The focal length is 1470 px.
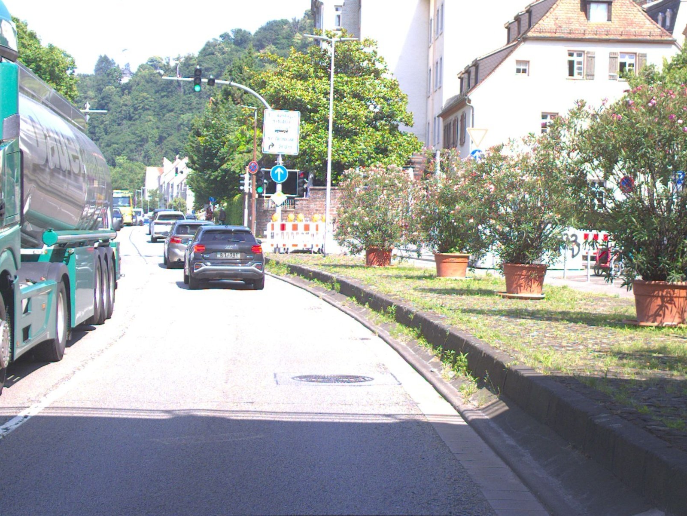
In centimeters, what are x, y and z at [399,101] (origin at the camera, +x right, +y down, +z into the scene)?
(281, -774, 7328)

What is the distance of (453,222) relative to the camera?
1239 inches

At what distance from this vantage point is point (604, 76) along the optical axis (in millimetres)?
70457

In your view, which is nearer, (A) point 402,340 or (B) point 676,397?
(B) point 676,397

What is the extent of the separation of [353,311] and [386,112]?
151ft

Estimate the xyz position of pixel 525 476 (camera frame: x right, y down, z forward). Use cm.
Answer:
(116, 139, 943)

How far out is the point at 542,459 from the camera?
974 centimetres

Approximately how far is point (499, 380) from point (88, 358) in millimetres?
6038

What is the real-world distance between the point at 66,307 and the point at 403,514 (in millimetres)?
8959

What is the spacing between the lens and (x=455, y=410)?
1283 cm

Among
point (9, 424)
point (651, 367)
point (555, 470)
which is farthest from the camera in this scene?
point (651, 367)

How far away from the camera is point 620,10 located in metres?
71.3

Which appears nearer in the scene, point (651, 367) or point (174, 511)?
point (174, 511)

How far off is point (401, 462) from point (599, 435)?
1544mm

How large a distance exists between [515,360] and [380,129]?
5997cm

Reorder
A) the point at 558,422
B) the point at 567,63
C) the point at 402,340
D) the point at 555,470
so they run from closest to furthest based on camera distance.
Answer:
the point at 555,470 → the point at 558,422 → the point at 402,340 → the point at 567,63

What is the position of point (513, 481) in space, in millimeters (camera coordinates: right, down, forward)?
(1059, 1381, 9155)

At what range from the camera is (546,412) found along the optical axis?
1084cm

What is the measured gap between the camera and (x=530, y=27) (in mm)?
77041

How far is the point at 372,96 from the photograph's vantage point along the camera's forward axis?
74.8m

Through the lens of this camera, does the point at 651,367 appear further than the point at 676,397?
Yes

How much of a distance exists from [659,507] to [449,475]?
216 cm

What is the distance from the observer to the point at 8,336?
1310 centimetres
